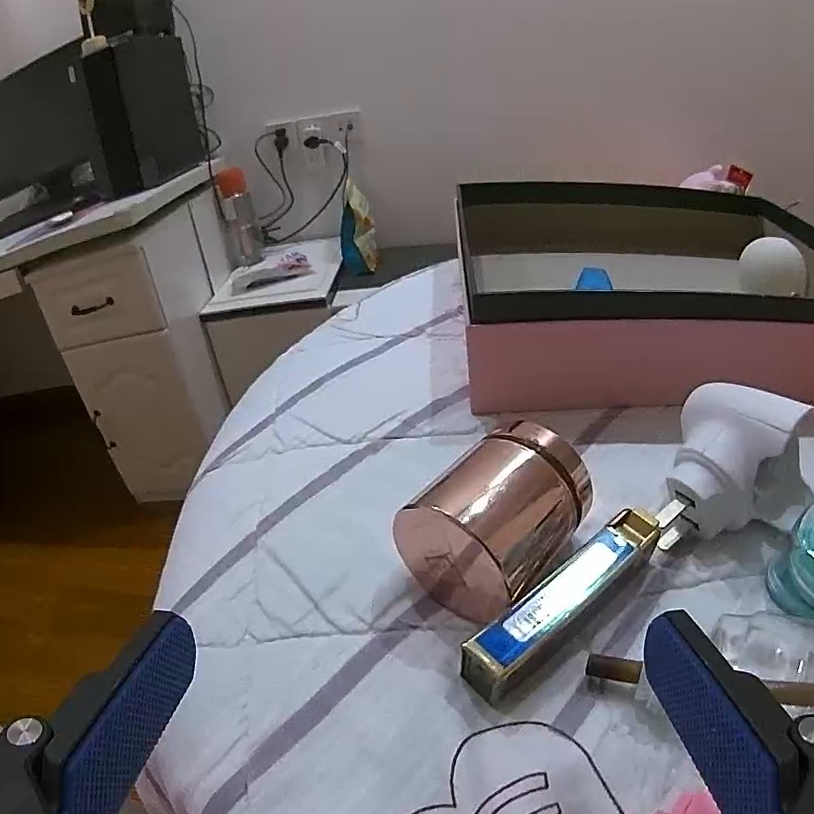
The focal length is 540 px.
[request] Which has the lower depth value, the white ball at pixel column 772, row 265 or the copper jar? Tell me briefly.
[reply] The copper jar is closer.
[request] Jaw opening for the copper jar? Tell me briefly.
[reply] 0.043 metres wide.
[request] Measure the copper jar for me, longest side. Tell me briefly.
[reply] About 0.065 metres.
